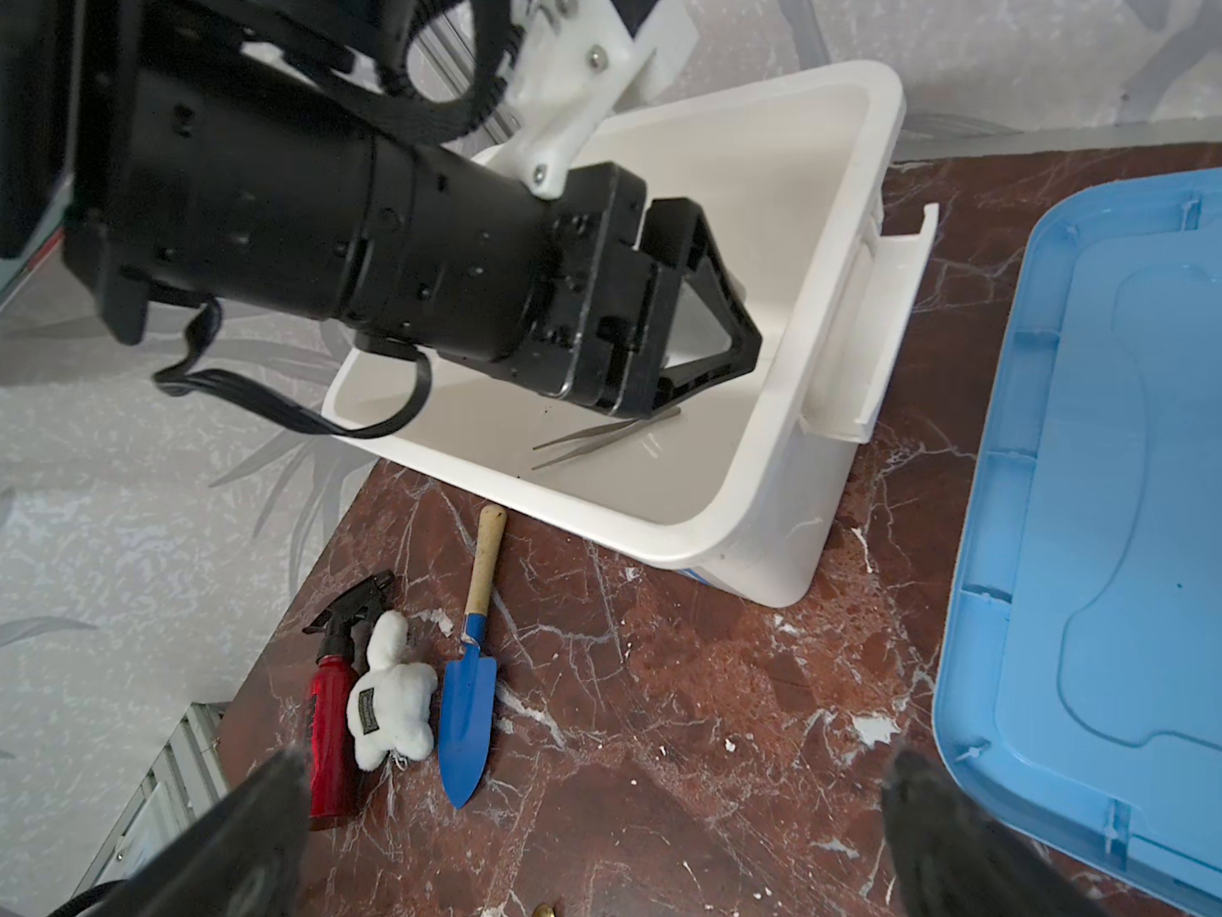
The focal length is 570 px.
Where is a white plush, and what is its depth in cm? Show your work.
Position in the image: (397, 686)
Edge pixels: (353, 689), (433, 693)
Size in pixels = sqrt((433 - 353)^2 + (693 - 689)^2) = 80 px
Physical size: about 6.1 cm
Distance = focal length * physical size / size in pixels = 570 * 6.1 / 80 = 43.5 cm
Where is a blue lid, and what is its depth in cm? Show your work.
Position in the image: (1188, 619)
Edge pixels: (1179, 174), (1179, 905)
Size in pixels = 905 - 174 = 731 px
Physical size: about 33.4 cm
Distance = focal length * physical size / size in pixels = 570 * 33.4 / 731 = 26.0 cm
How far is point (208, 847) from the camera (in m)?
0.073
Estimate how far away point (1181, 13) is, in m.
0.327
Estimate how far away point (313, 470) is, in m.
0.676
